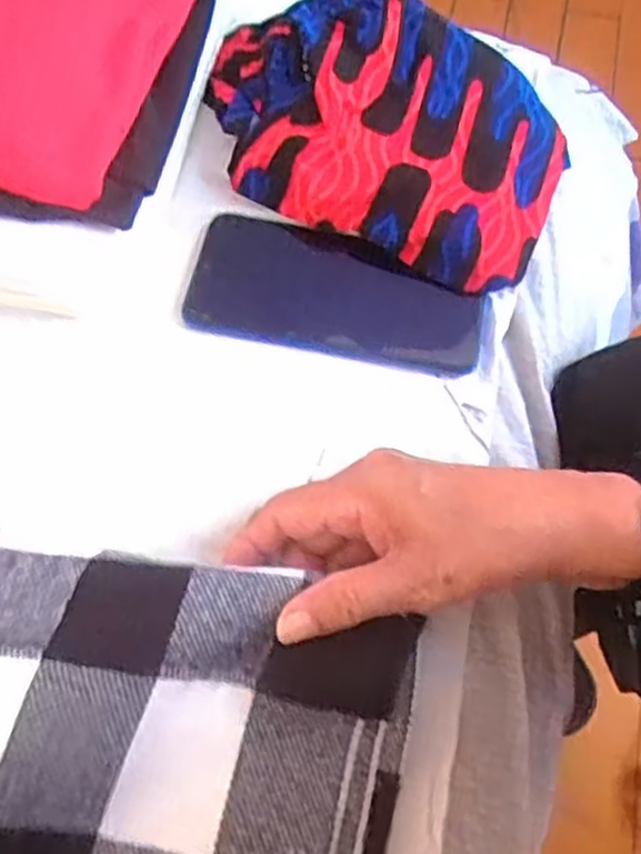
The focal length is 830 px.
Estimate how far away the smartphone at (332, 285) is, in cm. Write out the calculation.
Opposite edges: (193, 267), (482, 321)
Real size across the line of sight ≈ 16.6 cm
Apparent size = sqrt((482 - 193)^2 + (321 - 267)^2) = 294 px
Distance from the camera = focal length * real size / apparent size = 830 * 16.6 / 294 = 46.9 cm
